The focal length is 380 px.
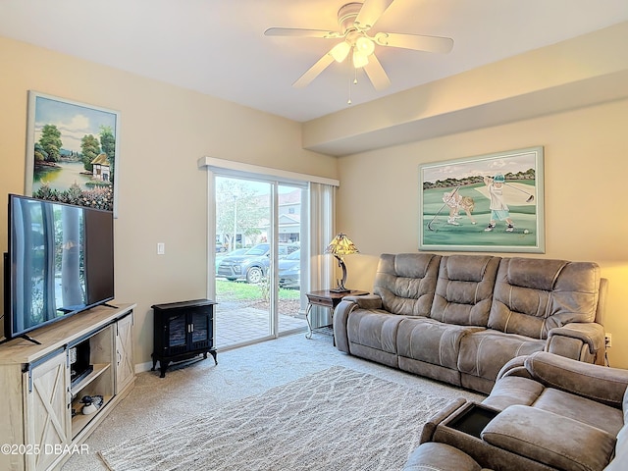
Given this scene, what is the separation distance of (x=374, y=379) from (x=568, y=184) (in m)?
2.56

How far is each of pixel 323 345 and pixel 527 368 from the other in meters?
2.61

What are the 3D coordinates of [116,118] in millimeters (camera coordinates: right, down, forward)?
(-1816, -1077, 3451)

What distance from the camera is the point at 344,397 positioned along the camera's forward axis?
2.96m

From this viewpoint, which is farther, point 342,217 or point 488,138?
point 342,217

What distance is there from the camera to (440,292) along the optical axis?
3.90 m

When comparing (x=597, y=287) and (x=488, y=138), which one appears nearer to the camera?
(x=597, y=287)

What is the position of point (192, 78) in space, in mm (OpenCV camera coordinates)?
(-1191, -1538, 3693)

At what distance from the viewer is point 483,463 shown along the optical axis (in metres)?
1.25

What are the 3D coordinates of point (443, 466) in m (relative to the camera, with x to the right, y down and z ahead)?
(0.41, 0.73, 1.19)

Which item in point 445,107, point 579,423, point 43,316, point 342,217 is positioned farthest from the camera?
point 342,217

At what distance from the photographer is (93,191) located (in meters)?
3.27

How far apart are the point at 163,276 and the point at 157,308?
375 millimetres

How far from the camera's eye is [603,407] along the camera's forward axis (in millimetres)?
1759

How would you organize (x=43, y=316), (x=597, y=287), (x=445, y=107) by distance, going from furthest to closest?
(x=445, y=107) > (x=597, y=287) > (x=43, y=316)

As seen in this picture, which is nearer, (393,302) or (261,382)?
(261,382)

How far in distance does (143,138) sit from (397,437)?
11.0 feet

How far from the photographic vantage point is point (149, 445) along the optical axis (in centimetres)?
228

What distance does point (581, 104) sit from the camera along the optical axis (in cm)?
338

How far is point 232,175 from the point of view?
171 inches

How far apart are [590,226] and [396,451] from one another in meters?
2.72

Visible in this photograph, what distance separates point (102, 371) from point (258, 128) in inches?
122

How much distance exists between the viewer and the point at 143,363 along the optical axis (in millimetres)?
3623
